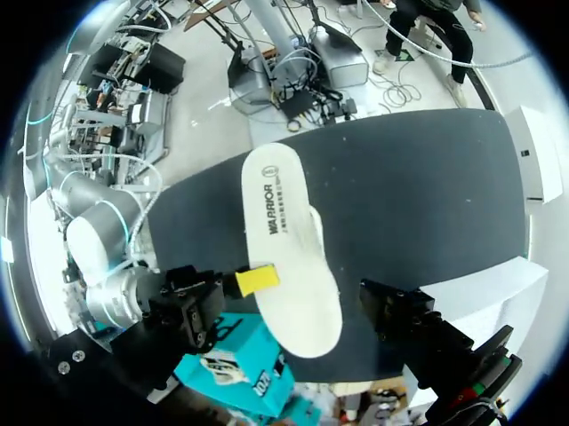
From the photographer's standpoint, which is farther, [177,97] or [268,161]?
[177,97]

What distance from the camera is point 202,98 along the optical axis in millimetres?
1320

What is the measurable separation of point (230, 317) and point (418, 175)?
553 millimetres

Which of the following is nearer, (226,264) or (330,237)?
(330,237)

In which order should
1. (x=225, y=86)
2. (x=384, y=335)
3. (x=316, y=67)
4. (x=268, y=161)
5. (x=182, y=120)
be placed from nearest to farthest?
1. (x=384, y=335)
2. (x=268, y=161)
3. (x=316, y=67)
4. (x=225, y=86)
5. (x=182, y=120)

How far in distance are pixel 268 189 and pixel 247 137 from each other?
1.184 metres

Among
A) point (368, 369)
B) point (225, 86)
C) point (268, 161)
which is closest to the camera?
point (268, 161)

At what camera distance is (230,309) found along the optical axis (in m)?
0.461

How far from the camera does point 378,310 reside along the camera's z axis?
0.075 meters

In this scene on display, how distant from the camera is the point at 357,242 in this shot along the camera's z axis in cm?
34.7

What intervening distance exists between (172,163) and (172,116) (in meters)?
0.556

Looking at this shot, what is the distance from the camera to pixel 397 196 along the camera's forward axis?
0.315 metres

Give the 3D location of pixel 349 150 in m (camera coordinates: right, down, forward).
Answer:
(0.116, -0.131, 0.335)

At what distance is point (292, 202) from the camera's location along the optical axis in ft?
0.602

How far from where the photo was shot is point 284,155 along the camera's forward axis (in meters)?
0.185

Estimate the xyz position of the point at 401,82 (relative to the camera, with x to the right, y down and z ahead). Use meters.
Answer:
(0.754, -0.922, 0.850)

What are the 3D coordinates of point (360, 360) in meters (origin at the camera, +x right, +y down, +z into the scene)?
(0.185, 0.375, 0.362)

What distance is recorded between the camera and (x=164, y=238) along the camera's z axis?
20.64 inches

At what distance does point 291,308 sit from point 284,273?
3.9 centimetres

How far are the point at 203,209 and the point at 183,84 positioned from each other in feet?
6.362

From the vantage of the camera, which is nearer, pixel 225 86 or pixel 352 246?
pixel 352 246

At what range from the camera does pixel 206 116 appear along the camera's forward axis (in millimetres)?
1310

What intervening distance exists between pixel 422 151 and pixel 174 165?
1802 millimetres
